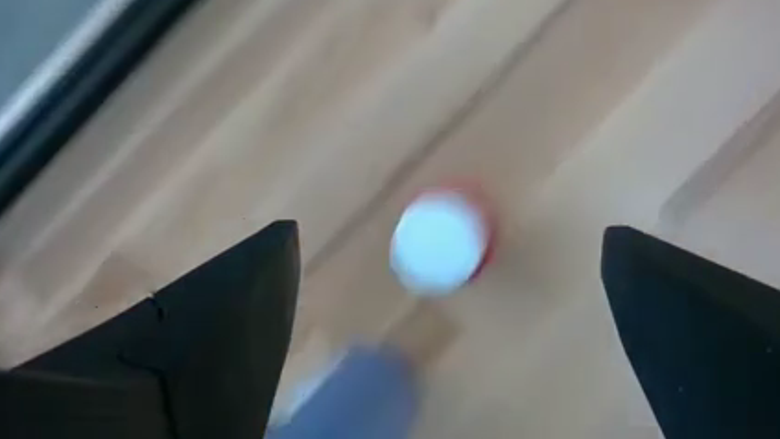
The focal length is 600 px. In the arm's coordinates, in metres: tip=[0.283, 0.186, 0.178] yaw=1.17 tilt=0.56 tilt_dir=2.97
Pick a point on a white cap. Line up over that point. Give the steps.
White cap: pixel (439, 237)
Going straight down, the gripper lands at: (466, 253)
Error right in the image ≈ -0.007 m
Error up in the image ≈ 0.004 m
Image right, in the arm's axes = (cos(yaw), sin(yaw)) = (cos(1.17), sin(1.17)) = (0.390, 0.921)
Image up, in the arm's axes = (-sin(yaw), cos(yaw)) = (-0.921, 0.390)
Move = error right × image right + error up × image up = -0.007 × (0.390, 0.921) + 0.004 × (-0.921, 0.390) = (-0.006, -0.005) m
New position = tip + move = (0.283, 0.186) + (-0.006, -0.005) = (0.277, 0.181) m
Length of the move = √((-0.006)² + (-0.005)²) = 0.008 m
Lined up already (within 0.02 m)? 0.008 < 0.02, so yes
